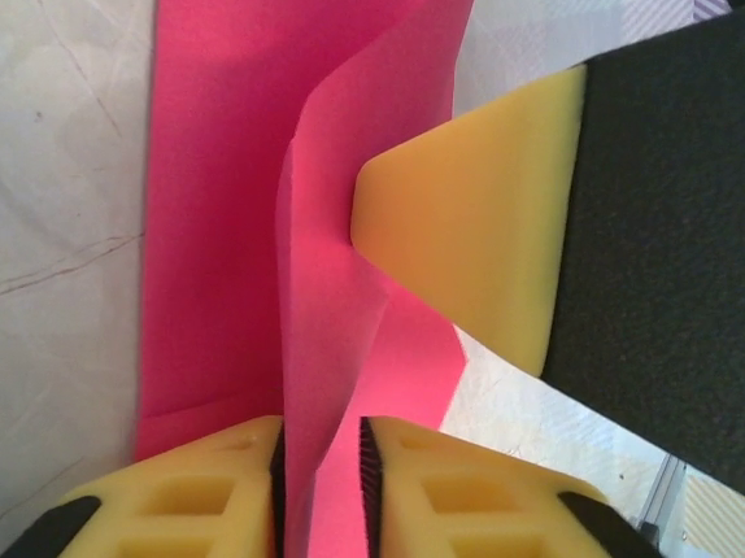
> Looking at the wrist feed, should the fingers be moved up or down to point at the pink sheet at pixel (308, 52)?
up
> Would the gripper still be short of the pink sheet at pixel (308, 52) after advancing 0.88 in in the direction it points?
Yes
